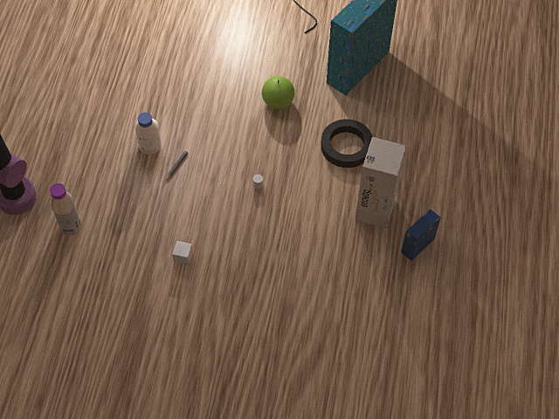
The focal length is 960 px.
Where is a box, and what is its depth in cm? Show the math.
Position in the image: (379, 182)
Edges: (361, 178), (397, 186)
Size in the image = √((397 − 361)² + (186 − 178)²) = 37 px
Real size ≈ 7.3 cm
Distance from the camera = focal length × real size / size in the image = 960 × 7.3 / 37 = 189.4 cm
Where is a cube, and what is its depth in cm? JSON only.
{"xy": [182, 252], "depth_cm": 191.9}
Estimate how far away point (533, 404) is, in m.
1.793
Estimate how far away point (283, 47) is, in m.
2.237
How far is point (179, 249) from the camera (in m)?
1.923
